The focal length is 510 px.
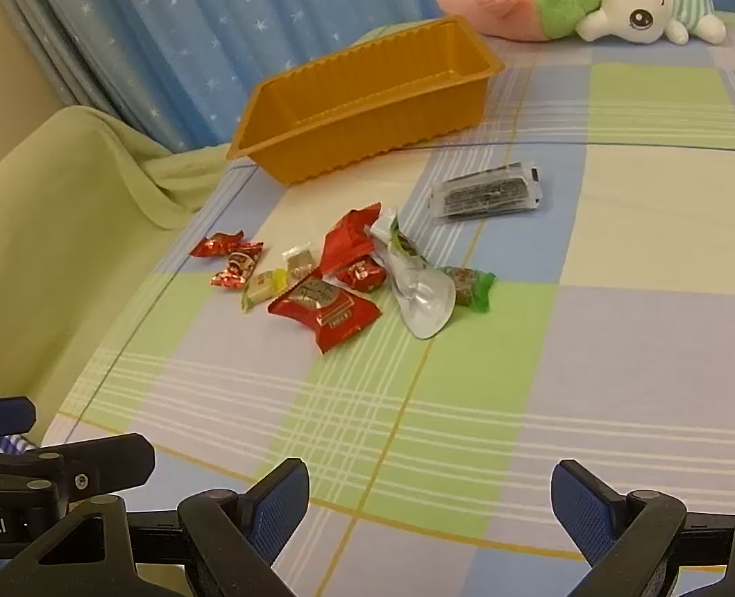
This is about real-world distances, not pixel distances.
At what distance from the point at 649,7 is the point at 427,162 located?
1.140ft

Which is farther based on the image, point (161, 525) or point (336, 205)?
point (336, 205)

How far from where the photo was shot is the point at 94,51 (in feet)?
3.831

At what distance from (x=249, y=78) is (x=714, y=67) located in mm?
1043

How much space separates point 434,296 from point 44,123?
1.378 metres

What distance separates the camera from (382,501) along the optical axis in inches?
10.61

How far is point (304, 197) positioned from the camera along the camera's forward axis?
51.6 cm

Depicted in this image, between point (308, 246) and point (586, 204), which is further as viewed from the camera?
point (308, 246)

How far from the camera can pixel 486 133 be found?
484 mm

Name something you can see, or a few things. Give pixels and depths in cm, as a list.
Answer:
- dark packet [488,194]: 38.7 cm
- plush rabbit toy [599,0]: 51.5 cm
- empty orange tray [363,132]: 48.3 cm
- silver pouch [422,288]: 34.4 cm
- big red packet [326,309]: 35.1 cm

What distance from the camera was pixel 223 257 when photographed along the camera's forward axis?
0.498m

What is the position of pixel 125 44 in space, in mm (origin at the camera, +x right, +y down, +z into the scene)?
(-661, -682, 1167)

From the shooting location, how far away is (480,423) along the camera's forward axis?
280mm

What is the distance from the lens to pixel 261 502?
0.097 metres

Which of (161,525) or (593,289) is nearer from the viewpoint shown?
(161,525)

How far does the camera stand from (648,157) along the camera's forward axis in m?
0.382

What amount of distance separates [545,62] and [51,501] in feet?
2.059

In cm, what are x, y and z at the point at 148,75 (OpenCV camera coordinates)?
(-60.8, -61.1, 123.9)
